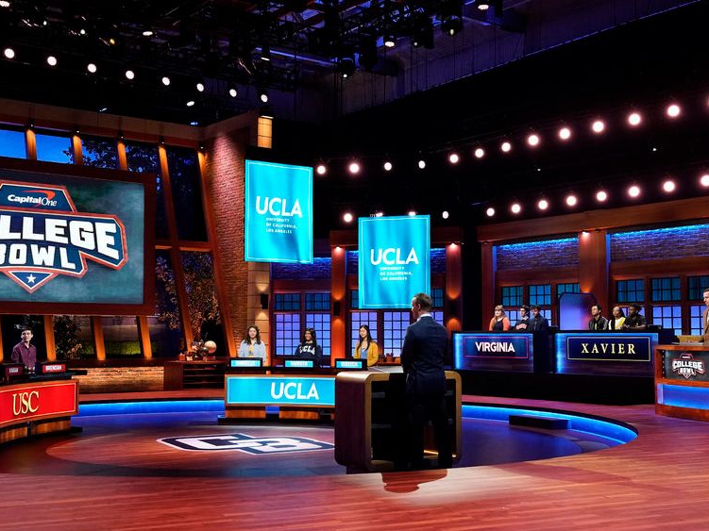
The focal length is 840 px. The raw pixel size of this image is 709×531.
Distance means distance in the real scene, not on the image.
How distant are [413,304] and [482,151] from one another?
30.2 feet

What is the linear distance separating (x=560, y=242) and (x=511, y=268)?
1.19 m

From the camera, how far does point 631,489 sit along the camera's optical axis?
16.5ft

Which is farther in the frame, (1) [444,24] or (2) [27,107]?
(2) [27,107]

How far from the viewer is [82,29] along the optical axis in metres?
11.7

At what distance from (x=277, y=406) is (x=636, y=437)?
233 inches

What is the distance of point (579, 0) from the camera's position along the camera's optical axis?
45.4ft

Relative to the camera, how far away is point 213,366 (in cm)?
1506

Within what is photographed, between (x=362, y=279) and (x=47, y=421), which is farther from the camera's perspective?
(x=362, y=279)

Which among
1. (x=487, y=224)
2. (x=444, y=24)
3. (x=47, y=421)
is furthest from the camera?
(x=487, y=224)

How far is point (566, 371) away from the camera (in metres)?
12.6

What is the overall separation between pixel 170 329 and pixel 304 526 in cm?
1224

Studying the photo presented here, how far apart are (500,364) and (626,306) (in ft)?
9.76

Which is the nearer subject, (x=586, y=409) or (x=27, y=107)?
(x=586, y=409)

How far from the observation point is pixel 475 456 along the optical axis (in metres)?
7.55

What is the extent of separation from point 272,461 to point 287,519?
314 cm

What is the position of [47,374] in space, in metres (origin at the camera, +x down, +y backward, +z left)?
(1.25, -9.53, 3.51)

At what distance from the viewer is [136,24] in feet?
41.5

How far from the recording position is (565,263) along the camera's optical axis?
1595cm

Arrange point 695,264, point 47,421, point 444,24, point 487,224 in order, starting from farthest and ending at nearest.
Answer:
point 487,224, point 695,264, point 444,24, point 47,421

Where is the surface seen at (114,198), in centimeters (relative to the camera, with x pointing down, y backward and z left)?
(-111, -1378, 397)

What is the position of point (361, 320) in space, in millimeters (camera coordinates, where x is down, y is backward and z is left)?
(1165, -17801, -139)

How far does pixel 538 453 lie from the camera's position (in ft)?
25.5
